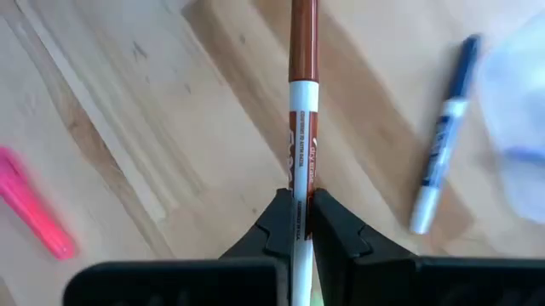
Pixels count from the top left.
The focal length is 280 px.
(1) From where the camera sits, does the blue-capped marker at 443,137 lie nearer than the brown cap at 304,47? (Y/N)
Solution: N
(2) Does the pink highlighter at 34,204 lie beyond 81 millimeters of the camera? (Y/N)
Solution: Y
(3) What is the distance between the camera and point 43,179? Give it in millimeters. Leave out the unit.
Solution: 173
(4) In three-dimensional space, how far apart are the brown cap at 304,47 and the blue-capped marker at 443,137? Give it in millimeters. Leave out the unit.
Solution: 130
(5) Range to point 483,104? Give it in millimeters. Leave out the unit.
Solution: 189
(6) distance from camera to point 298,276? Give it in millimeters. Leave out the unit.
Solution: 95
